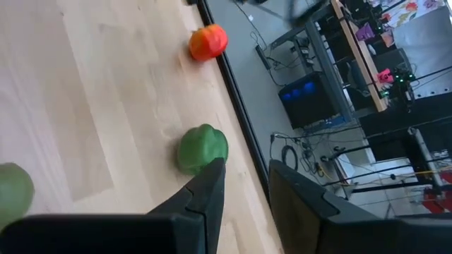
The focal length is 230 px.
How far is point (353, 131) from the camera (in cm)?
297.0
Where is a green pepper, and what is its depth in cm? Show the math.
Pixel: (203, 147)
Endpoints: (176, 161), (225, 136)
Apparent size = √((225 - 176)² + (161 - 136)²) = 55 px
Physical size ≈ 8.8 cm
Depth = focal length · physical size / apparent size = 230 · 8.8 / 55 = 36.8 cm
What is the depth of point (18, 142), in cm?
24.7
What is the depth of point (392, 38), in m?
3.821
